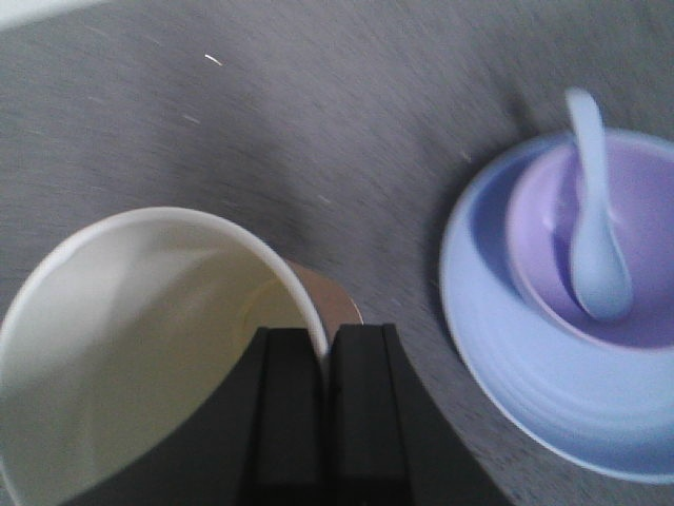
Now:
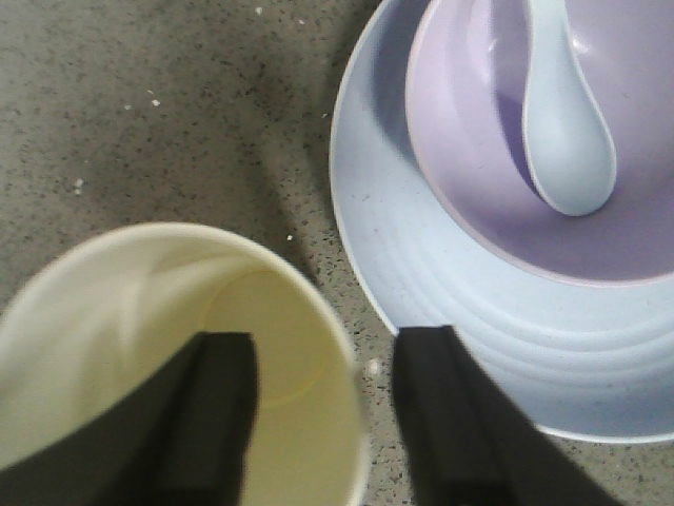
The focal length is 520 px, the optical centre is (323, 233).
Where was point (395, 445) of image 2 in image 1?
hidden
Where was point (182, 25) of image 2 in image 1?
[341, 159]
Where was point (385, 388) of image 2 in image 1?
hidden
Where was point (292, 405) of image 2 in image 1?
hidden
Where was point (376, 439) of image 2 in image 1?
hidden
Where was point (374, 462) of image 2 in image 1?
hidden
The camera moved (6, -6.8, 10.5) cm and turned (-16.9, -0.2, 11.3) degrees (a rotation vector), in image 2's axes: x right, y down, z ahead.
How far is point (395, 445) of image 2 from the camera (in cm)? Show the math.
Same point in image 1: hidden, so can't triangulate
Estimated depth ≈ 24.1 cm
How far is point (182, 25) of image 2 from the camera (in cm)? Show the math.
Same point in image 1: (341, 159)
Lens distortion: small
Without the rotation = (341, 159) rotated by (16.9, 0.2, -11.3) degrees = (312, -11)
Disparity in x = 312 - 182 = 130 px
Pixels from centre = 312 - 323 = -11 px
Depth = (focal length * move right - pixels from centre * move ahead) / disparity = (520 * 6 - (-11) * 10.5) / 130 = (3120 - (-115.5)) / 130 = 3235.5 / 130 = 24.9 cm
